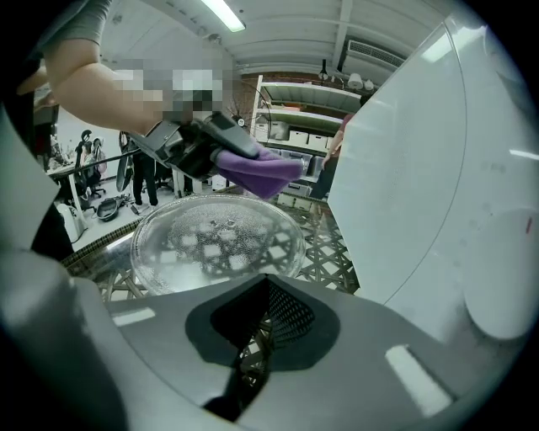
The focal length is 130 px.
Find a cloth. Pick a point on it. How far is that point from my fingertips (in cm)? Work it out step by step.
Where the fingertips would meet: pixel (261, 272), depth ≈ 10.7 cm
Cloth: pixel (264, 175), depth ≈ 16.4 cm
Ahead = object depth - fingertip depth = 16.4 - 10.7 = 5.7 cm
Right of the fingertips ≈ 0.1 cm
Down from the fingertips ≈ -10.2 cm
Distance = √(ahead² + right² + down²) = √(5.7² + 0.1² + (-10.2)²) = 11.7 cm
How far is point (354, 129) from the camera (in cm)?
22.3
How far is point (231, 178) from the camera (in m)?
0.188
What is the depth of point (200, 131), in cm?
14.4
